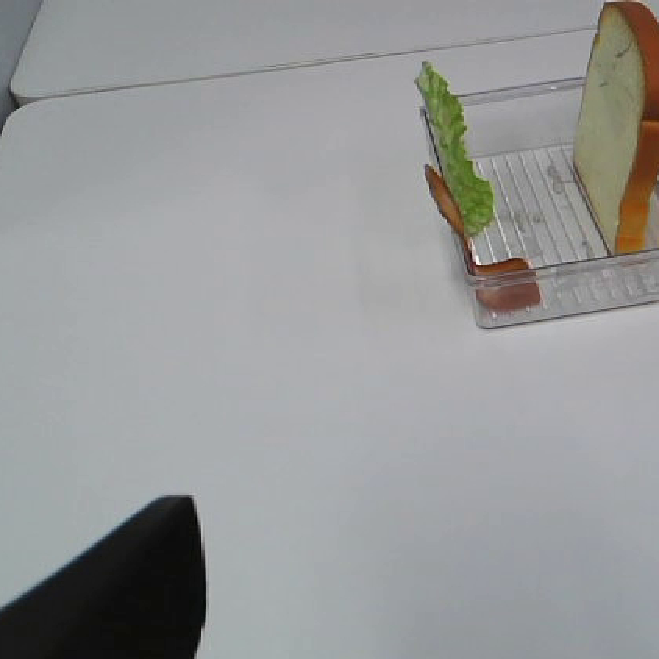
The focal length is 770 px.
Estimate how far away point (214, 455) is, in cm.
42.5
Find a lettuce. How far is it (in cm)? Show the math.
Pixel: (472, 191)
Endpoints: (423, 65), (484, 225)
Span in the image = sqrt((484 - 423)^2 + (225 - 65)^2) = 171 px
Real span ≈ 11.1 cm
Depth = focal length * real span / span in the image = 770 * 11.1 / 171 = 50.0 cm
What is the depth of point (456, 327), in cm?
47.8
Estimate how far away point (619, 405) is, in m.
0.434
